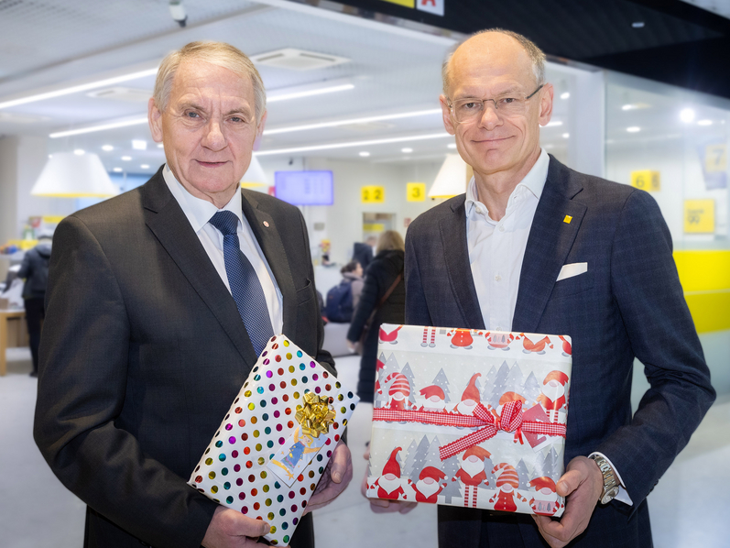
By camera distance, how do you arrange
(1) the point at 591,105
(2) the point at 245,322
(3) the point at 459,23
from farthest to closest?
(1) the point at 591,105
(3) the point at 459,23
(2) the point at 245,322

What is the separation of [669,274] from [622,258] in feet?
0.32

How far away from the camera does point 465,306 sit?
1.53 meters

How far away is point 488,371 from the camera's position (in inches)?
48.9

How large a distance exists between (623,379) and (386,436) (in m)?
0.59

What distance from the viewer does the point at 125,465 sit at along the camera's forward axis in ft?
4.22

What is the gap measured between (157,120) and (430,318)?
0.80 m

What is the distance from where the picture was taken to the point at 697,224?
6550 mm

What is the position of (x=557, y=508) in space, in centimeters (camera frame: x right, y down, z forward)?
(34, 41, 120)

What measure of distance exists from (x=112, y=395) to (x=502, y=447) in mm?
756

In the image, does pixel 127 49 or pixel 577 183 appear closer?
pixel 577 183

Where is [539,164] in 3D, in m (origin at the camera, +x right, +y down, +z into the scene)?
(0.41, -0.26, 1.59)

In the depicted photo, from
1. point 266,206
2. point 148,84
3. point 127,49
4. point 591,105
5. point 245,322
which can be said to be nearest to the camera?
point 245,322

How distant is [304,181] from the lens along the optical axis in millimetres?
12277

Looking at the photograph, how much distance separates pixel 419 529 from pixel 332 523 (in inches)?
21.1

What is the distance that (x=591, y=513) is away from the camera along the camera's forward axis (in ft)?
4.04

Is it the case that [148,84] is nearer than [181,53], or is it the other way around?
[181,53]

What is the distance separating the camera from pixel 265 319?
1.51 m

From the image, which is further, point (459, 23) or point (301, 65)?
point (301, 65)

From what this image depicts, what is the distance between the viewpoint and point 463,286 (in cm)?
155

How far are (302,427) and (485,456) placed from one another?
1.16 ft

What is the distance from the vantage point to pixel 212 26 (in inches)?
256

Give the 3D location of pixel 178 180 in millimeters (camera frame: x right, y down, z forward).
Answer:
(-426, -212, 1554)
